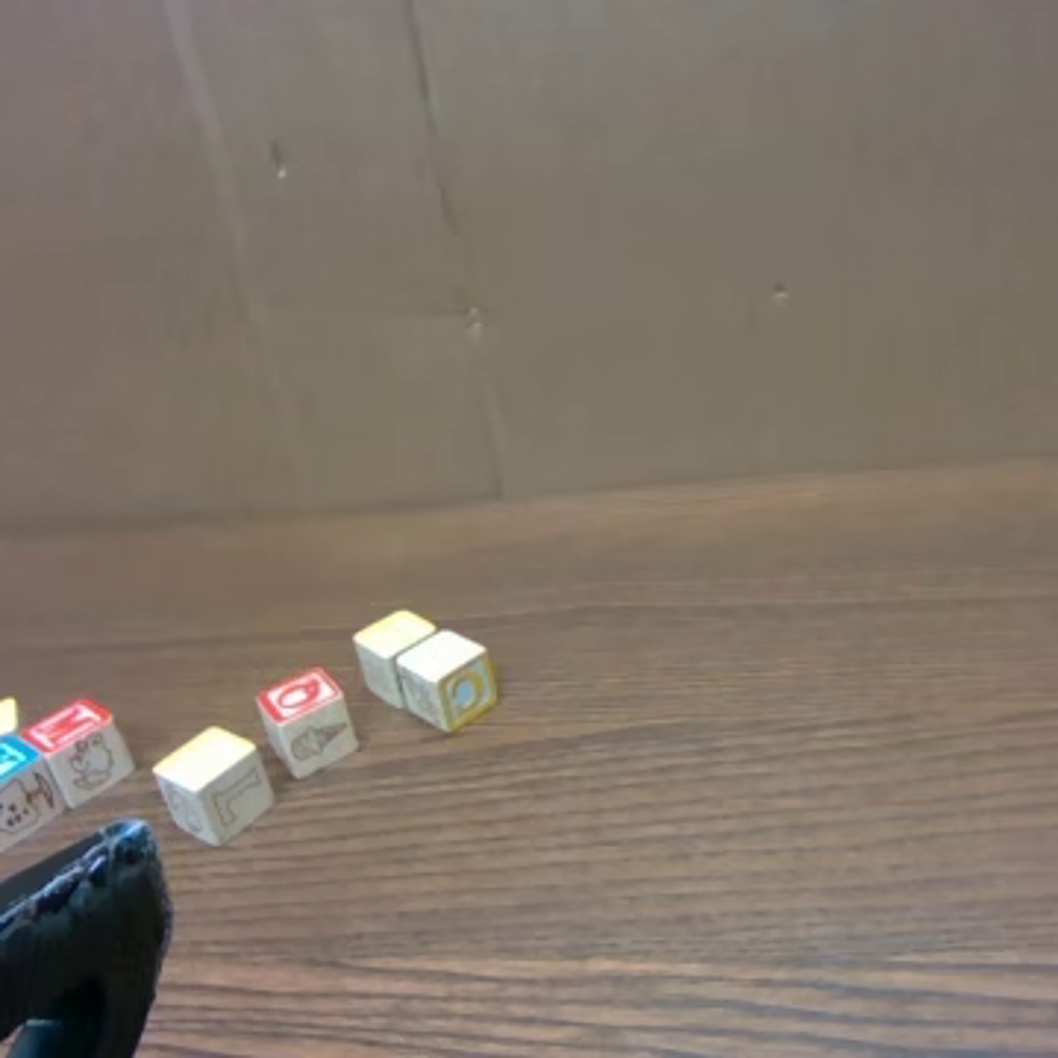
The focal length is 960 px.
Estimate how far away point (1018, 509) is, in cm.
54.2
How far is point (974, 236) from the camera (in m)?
0.551
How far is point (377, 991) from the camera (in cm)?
30.5
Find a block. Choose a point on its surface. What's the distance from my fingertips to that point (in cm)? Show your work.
Where the fingertips would meet: at (618, 875), depth ~ 9.5 cm
Block: at (213, 783), depth ~ 36.8 cm
Forward = object depth - fingertip depth = 36.8 - 9.5 = 27.3 cm
Right of the fingertips ~ -15.8 cm
Down from the fingertips ~ 6.5 cm
Straight-line distance = sqrt(forward**2 + right**2 + down**2) = sqrt(27.3**2 + (-15.8)**2 + 6.5**2) = 32.2 cm
